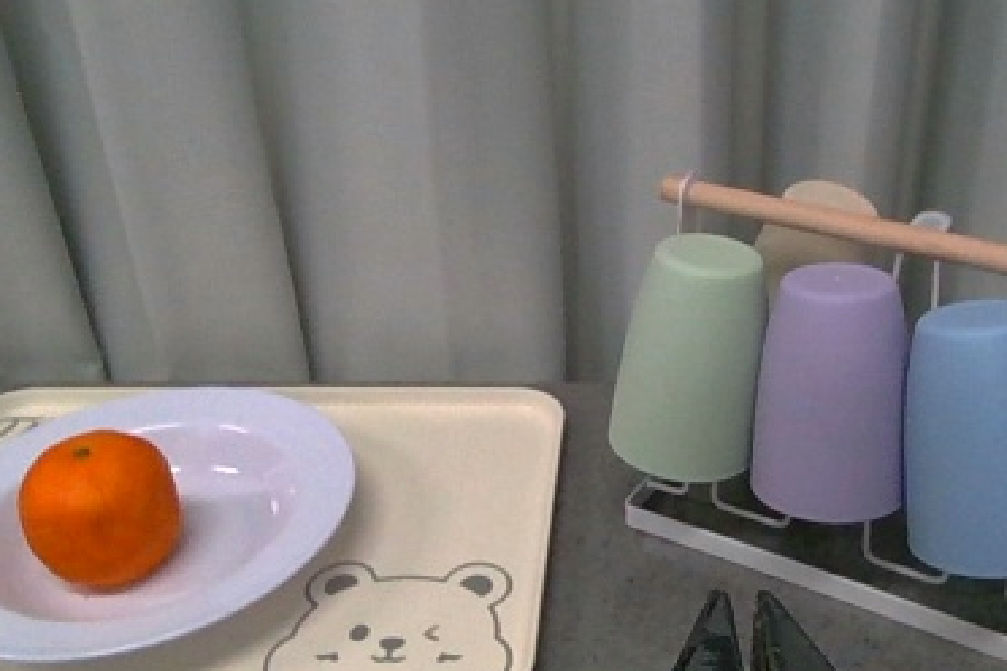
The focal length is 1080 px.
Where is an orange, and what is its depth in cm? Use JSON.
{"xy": [101, 512], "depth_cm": 52.5}
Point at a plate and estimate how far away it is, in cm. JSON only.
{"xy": [263, 472], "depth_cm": 63.5}
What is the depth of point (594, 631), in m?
0.54
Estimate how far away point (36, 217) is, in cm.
68.6
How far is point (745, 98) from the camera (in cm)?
67.6
